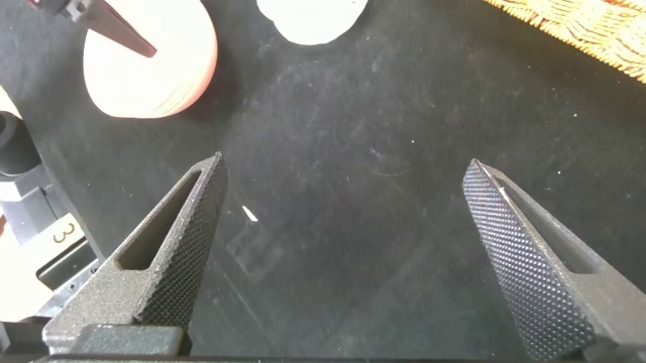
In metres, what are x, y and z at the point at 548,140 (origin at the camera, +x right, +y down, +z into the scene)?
(0.156, -0.030, 0.223)

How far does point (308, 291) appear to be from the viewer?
0.287 m

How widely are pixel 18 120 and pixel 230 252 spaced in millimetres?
444

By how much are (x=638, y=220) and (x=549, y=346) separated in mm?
189

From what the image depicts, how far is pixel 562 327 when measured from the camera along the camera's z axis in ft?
0.236

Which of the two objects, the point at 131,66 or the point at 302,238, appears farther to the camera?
the point at 131,66

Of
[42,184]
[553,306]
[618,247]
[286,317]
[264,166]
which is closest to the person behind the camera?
[553,306]

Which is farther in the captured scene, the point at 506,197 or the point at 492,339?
the point at 492,339

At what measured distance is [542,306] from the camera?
3.11 inches

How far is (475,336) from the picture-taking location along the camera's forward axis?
0.753ft

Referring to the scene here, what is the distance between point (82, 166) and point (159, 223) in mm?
442

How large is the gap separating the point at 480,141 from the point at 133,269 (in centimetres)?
23.5

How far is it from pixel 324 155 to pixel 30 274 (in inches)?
19.60

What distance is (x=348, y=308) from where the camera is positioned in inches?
10.63

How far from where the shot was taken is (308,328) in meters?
0.283

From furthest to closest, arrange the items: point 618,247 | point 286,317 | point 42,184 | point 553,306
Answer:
1. point 42,184
2. point 286,317
3. point 618,247
4. point 553,306

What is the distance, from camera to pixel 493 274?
0.230m

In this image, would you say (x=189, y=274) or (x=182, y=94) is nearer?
(x=189, y=274)

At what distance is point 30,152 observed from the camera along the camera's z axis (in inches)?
19.99

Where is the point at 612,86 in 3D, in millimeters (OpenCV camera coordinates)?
(190, -64, 211)

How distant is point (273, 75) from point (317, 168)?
10.9cm

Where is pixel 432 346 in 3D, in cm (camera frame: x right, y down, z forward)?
(8.3, 11.9, 24.0)

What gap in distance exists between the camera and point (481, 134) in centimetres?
24.1
